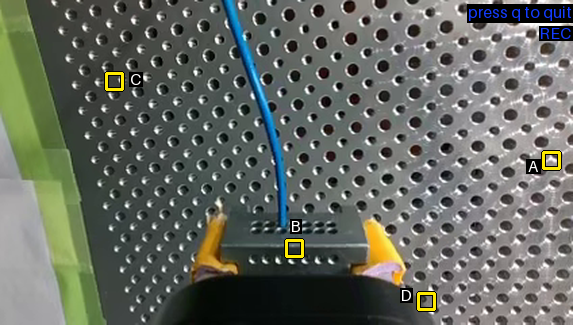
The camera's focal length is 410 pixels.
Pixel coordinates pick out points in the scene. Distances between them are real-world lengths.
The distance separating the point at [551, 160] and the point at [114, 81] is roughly 32 centimetres.
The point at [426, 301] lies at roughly 32 centimetres from the camera.
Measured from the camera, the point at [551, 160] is 28 centimetres away.
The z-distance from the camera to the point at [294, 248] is 11 centimetres.
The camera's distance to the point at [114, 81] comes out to 31 centimetres.
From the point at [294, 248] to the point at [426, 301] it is 25 centimetres.
